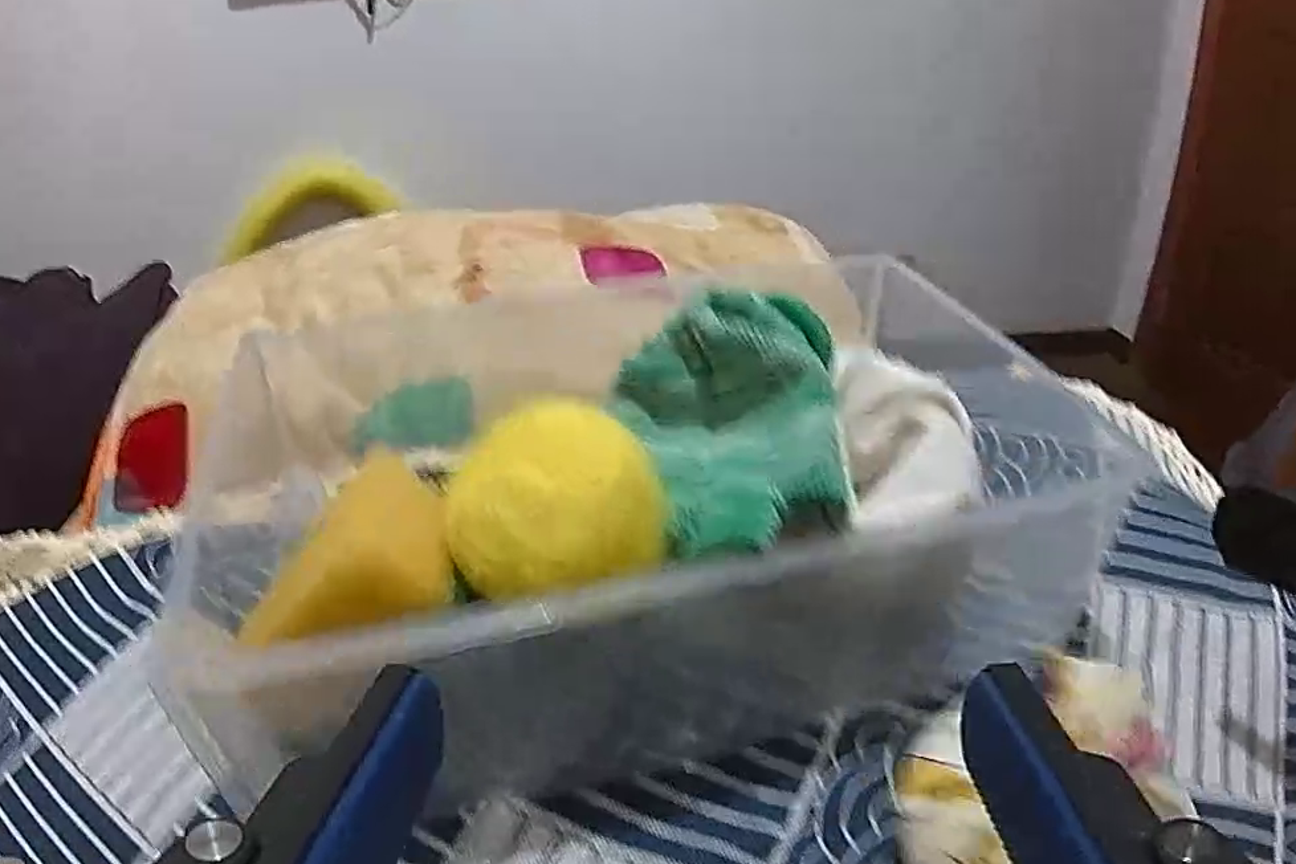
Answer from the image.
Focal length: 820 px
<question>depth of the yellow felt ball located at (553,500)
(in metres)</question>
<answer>Looks like 0.157 metres.</answer>
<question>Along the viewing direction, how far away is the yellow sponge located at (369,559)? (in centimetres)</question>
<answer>That's 15.3 centimetres.</answer>
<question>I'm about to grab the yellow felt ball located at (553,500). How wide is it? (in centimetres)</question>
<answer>4.5 centimetres, roughly.</answer>
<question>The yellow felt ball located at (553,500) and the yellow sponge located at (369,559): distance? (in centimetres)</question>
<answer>4.0 centimetres or so.</answer>
